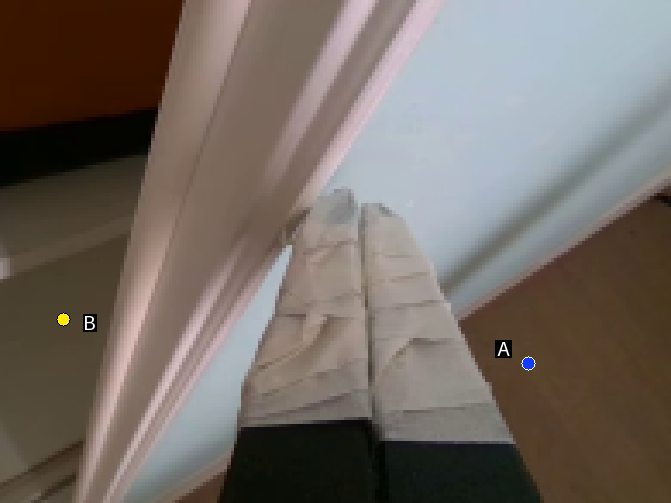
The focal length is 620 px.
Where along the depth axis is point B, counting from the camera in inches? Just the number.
30.7
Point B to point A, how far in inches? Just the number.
32.4
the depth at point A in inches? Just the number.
46.4
